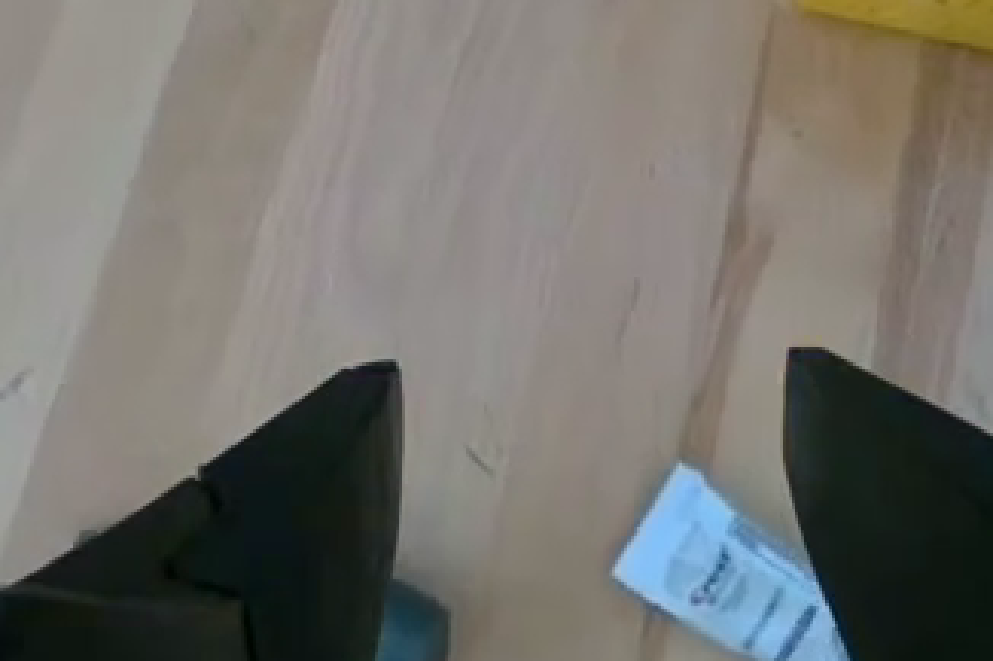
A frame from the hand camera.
Prompt: Give the up/down error between the gripper's forward axis and the small white tube near (738, 589), measured in the wrist camera view.
Response: down: 12.4 centimeters

Prompt: From the tips of the fingers, how far forward along the approach axis is the small white tube near (738, 589)?
Response: 11.1 centimeters

Prompt: I need to center on the small white tube near (738, 589). Shift left or right?
Response: right

